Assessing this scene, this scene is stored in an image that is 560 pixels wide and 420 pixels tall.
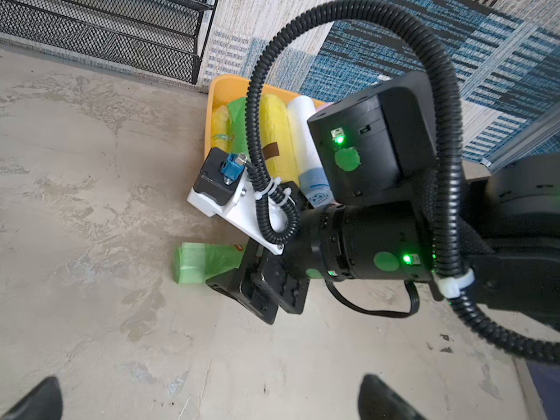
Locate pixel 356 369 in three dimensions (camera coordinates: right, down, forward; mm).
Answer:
(85, 179, 388)

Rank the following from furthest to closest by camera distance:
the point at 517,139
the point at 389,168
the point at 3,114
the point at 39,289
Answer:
the point at 517,139, the point at 3,114, the point at 39,289, the point at 389,168

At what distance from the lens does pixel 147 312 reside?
0.988ft

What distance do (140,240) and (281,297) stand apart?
0.192 m

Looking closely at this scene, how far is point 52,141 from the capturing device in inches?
13.70

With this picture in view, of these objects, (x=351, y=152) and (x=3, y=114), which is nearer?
(x=351, y=152)

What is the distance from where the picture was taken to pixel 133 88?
473 mm

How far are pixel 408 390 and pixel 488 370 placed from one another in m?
0.152

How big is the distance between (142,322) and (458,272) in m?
0.274

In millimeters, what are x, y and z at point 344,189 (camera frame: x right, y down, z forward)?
(38, -12, 206)

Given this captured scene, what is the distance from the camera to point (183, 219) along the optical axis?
382mm

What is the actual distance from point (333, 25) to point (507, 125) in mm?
518

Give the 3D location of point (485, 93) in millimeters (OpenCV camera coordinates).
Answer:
(411, -225, 748)

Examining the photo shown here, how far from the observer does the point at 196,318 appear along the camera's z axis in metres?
0.325

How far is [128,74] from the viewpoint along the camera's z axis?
0.493 metres

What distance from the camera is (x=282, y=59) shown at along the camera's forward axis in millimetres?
583

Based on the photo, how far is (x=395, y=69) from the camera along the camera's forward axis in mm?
658

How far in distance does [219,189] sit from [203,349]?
186mm

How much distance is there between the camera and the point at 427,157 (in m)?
0.182

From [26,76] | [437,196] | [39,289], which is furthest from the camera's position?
[26,76]

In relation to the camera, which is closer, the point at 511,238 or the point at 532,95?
the point at 511,238

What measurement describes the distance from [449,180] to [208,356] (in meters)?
0.268
